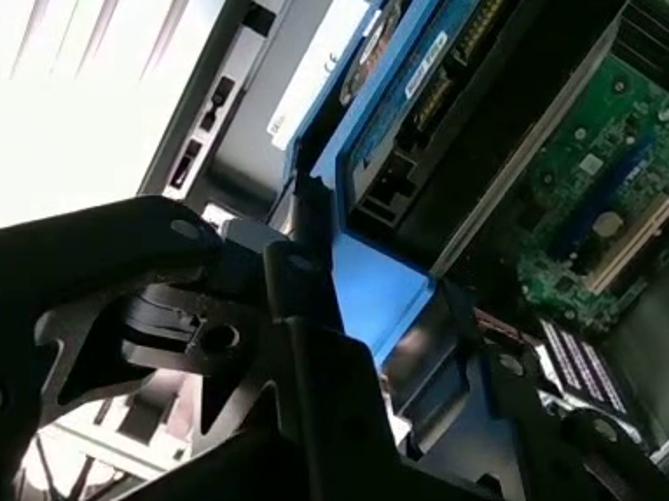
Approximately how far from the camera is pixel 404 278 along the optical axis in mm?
139

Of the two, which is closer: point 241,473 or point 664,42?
point 241,473

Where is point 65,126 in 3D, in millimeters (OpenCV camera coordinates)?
(-193, -88, 500)

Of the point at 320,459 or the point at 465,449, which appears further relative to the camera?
the point at 465,449

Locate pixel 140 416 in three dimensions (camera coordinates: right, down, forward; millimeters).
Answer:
(-167, 143, 586)

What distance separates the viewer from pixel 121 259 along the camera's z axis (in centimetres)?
9.3

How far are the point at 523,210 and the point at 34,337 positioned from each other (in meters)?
0.46

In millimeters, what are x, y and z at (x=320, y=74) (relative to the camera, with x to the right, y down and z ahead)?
(-6, -81, 324)

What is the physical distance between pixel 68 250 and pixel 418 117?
7.3cm

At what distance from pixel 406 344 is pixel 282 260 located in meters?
0.04

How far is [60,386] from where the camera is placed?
0.299 ft

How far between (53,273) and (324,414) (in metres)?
0.04

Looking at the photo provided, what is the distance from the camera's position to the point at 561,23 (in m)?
0.13

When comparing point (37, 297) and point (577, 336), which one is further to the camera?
point (577, 336)

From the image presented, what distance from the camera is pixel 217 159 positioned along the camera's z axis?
34.1 cm

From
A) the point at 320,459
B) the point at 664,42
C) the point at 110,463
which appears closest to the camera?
the point at 320,459

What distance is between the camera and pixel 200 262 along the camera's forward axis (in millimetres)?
104

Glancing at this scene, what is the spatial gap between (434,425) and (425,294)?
0.03 m

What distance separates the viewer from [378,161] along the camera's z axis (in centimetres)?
14.1

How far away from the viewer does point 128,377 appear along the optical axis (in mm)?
102

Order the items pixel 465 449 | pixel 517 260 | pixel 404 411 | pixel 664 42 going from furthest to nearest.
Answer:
1. pixel 517 260
2. pixel 664 42
3. pixel 404 411
4. pixel 465 449

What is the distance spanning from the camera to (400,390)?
137 mm

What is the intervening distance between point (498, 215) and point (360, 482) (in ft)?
1.47
